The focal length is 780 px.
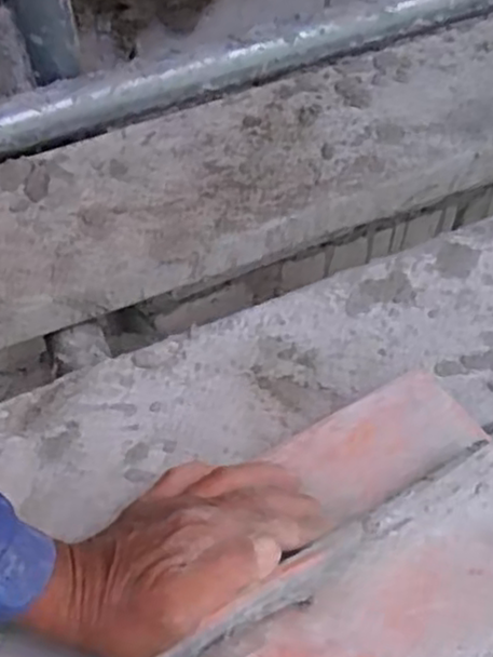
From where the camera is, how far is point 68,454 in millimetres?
502

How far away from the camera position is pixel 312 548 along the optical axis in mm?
406

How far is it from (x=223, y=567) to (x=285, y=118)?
0.399 metres

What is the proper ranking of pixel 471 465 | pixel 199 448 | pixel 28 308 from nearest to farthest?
pixel 471 465, pixel 199 448, pixel 28 308

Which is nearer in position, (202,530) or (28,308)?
(202,530)

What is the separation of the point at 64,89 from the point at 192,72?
11.1cm

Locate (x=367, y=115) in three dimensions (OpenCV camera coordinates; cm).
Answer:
(10.0, -17.7, 65.1)

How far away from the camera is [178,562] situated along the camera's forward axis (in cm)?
37.4

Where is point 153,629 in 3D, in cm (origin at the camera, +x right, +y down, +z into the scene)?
(-4.3, 13.8, 35.8)

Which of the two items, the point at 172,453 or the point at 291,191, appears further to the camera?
the point at 291,191

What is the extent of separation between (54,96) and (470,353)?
38.5 cm

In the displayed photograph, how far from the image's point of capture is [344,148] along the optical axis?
2.075 ft

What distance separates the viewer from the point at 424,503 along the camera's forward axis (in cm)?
43.2

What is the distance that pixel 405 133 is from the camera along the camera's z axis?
0.643 m

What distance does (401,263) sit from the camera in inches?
22.81

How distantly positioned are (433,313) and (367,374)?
7.0cm

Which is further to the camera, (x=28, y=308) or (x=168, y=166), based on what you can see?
(x=168, y=166)

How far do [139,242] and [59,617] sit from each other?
298 millimetres

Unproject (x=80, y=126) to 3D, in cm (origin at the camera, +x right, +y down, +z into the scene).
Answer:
(-14.0, -17.0, 64.4)

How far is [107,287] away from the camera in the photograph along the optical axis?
1.875ft

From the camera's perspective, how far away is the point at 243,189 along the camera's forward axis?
609 millimetres

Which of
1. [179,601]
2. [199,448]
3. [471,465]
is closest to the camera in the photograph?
[179,601]

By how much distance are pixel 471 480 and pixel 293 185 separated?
0.898 feet
